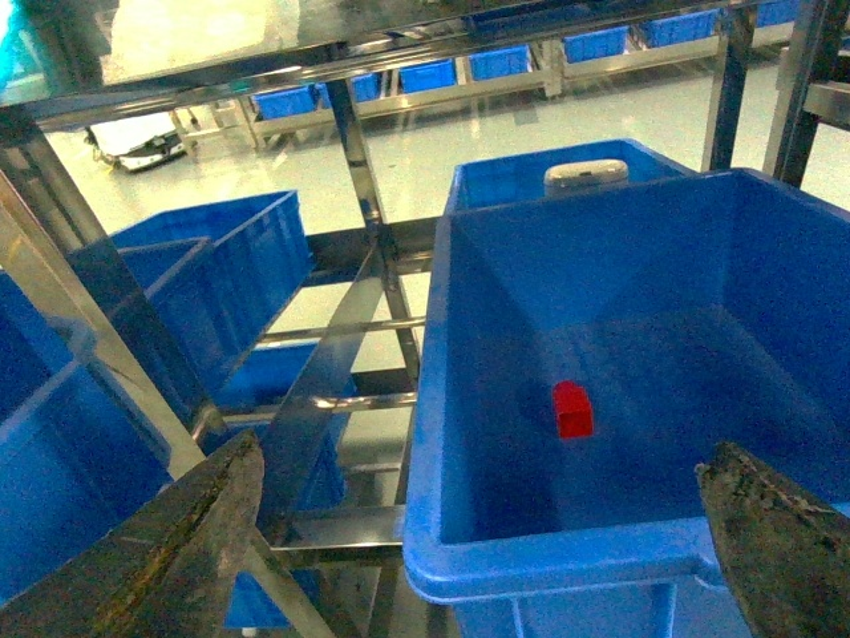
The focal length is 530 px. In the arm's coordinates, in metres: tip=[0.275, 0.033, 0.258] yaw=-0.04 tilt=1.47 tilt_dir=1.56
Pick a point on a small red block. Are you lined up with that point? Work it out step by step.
Small red block: pixel (574, 410)
Where the gripper would land if lowered straight down: below the image
Offset right in the image ≈ 0.062 m
Offset up in the image ≈ 0.293 m
Image right, in the arm's axes = (cos(yaw), sin(yaw)) = (cos(-0.04), sin(-0.04)) = (0.999, -0.040)
Image up, in the arm's axes = (-sin(yaw), cos(yaw)) = (0.040, 0.999)
Move = offset right · image right + offset up · image up = 0.062 · (0.999, -0.040) + 0.293 · (0.040, 0.999) = (0.074, 0.290) m
Target = tip + move = (0.275, 0.033) + (0.074, 0.290) = (0.349, 0.323) m
Length of the move = √(0.074² + 0.290²) = 0.299 m
Lined up (within 0.02 m)? 0.299 ≥ 0.02, so no
